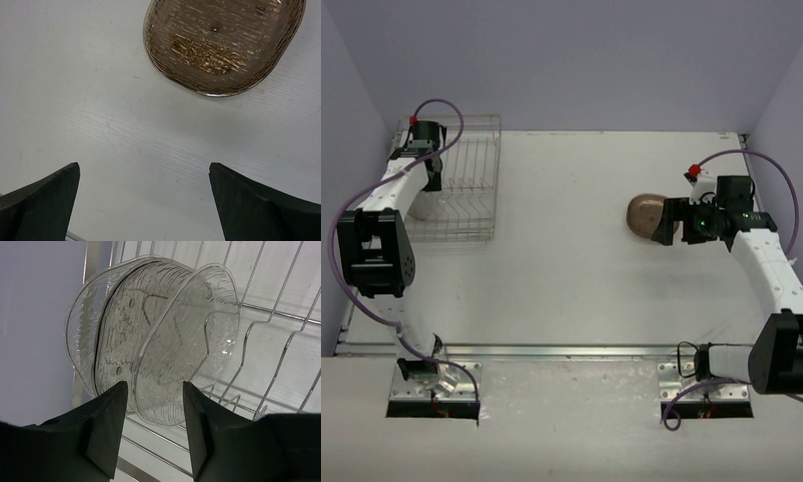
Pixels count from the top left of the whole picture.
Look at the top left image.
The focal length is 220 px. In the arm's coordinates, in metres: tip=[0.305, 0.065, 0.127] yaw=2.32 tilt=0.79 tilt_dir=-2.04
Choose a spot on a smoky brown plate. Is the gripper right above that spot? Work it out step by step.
Smoky brown plate: at (223, 45)
Where the gripper would land: (179, 141)
Error right in the picture ≈ 0.051 m
Error up in the picture ≈ 0.107 m
Picture right, in the arm's axes = (cos(yaw), sin(yaw)) = (cos(2.32), sin(2.32)) = (-0.681, 0.732)
Picture up, in the arm's axes = (-sin(yaw), cos(yaw)) = (-0.732, -0.681)
Move = error right × picture right + error up × picture up = 0.051 × (-0.681, 0.732) + 0.107 × (-0.732, -0.681) = (-0.113, -0.036) m
New position = tip + move = (0.305, 0.065) + (-0.113, -0.036) = (0.192, 0.029) m
Distance to move = √((-0.113)² + (-0.036)²) = 0.119 m
Lined up (within 0.02 m)? 0.119 ≥ 0.02, so no
